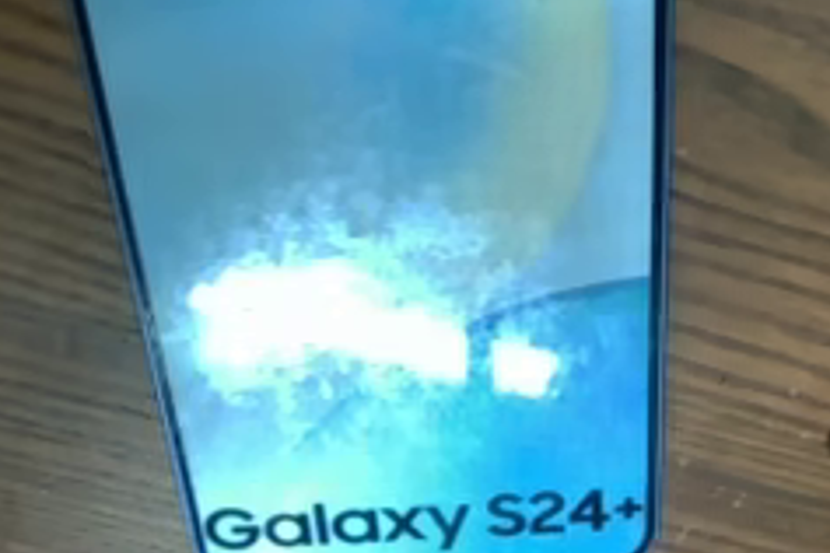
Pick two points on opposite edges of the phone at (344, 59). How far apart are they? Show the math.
Actual size ≈ 7.5 cm
Edges: (85, 59), (670, 59)
Size in pixels = 670 - 85 = 585 px
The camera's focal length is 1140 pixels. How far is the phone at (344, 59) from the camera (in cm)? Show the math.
Depth = focal length × actual size / size in pixels = 1140 × 7.5 / 585 = 14.6 cm
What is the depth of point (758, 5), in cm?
15.3
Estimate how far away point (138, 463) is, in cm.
18.8
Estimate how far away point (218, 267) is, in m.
0.160
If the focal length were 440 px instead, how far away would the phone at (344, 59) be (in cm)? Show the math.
Depth = focal length × actual size / size in pixels = 440 × 7.5 / 585 = 5.6 cm
